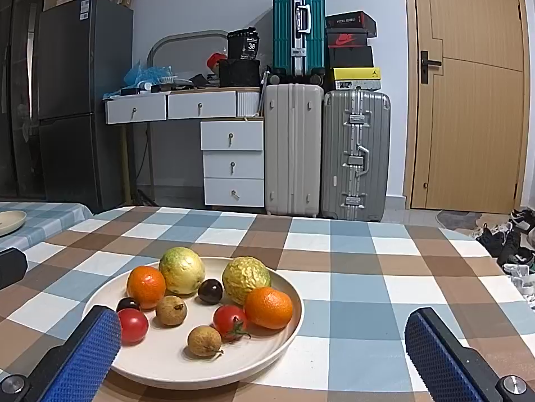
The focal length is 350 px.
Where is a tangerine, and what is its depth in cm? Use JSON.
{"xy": [267, 307], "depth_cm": 28.2}
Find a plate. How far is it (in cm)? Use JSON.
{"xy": [161, 361], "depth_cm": 25.2}
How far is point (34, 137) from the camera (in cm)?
212.9
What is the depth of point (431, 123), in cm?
207.4
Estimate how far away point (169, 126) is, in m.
2.288
